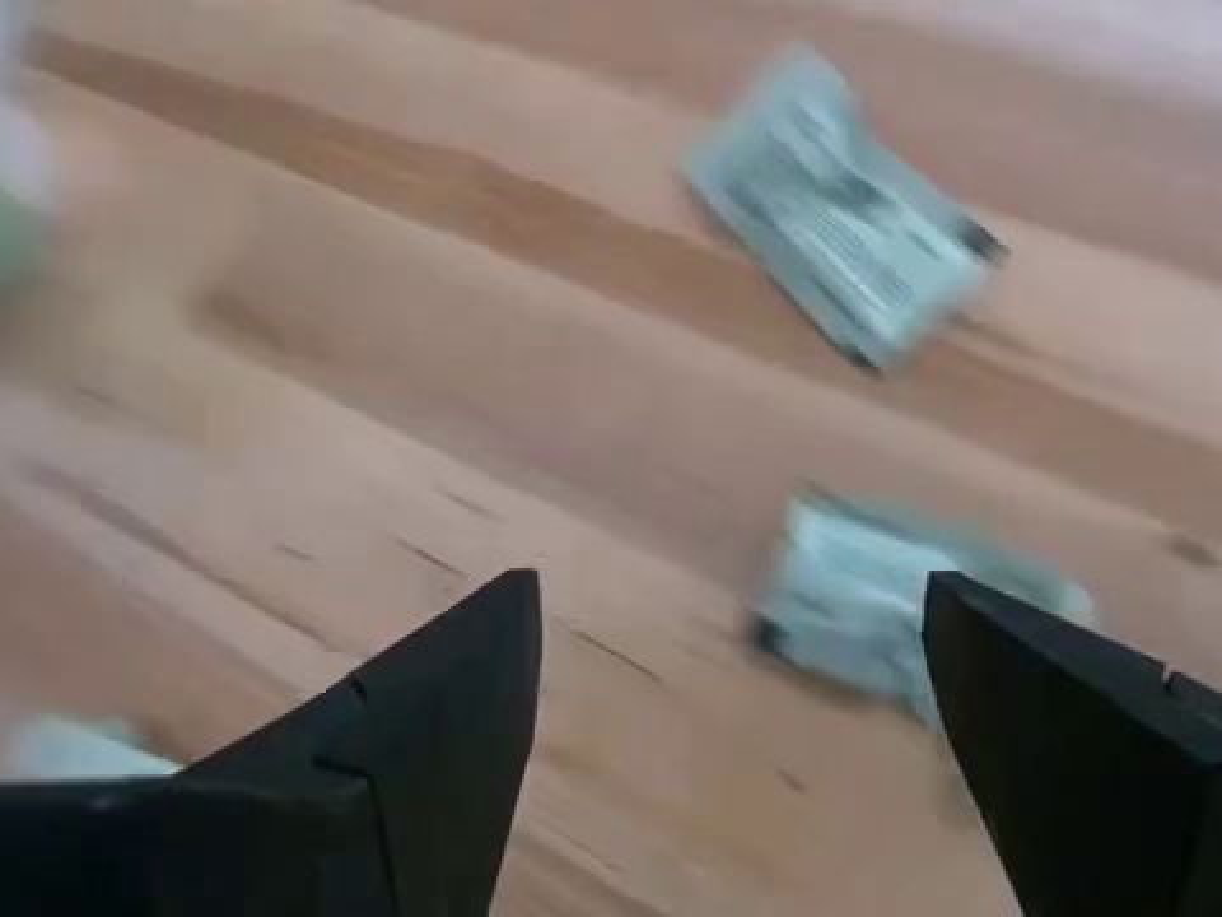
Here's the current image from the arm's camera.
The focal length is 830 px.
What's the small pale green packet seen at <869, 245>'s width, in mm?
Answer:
34 millimetres
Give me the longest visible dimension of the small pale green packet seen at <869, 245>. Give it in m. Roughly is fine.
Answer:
0.06 metres
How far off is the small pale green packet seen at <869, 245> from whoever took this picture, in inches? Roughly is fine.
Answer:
6 inches
